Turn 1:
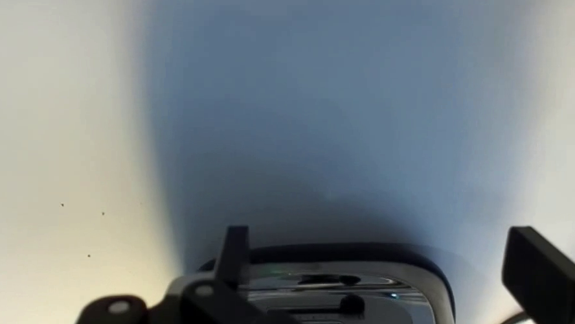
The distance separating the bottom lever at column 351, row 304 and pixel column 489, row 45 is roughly 14.9 centimetres.
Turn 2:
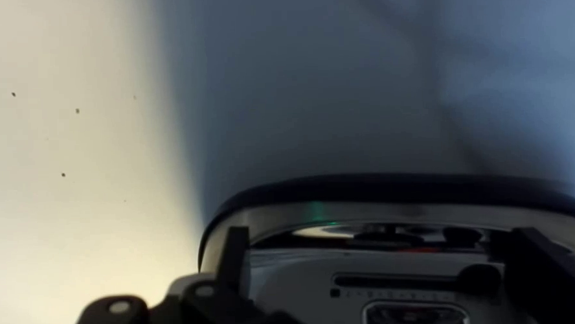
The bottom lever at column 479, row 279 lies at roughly 15.7 centimetres from the camera.
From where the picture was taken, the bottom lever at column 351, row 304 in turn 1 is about 25.4 centimetres away.
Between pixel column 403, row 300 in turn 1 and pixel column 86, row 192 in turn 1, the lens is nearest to pixel column 403, row 300 in turn 1.
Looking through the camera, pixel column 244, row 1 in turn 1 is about 22.8 centimetres away.
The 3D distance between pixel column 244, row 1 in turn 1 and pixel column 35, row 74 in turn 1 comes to 11.9 centimetres.
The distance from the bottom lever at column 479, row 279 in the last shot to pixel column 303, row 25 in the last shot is 10.3 centimetres.
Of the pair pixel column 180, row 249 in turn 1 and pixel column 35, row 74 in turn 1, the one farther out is pixel column 180, row 249 in turn 1.
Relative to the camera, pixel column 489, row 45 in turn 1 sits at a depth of 23.2 centimetres.
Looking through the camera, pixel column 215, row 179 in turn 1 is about 28.2 centimetres away.
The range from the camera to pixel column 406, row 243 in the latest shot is 17.1 centimetres.
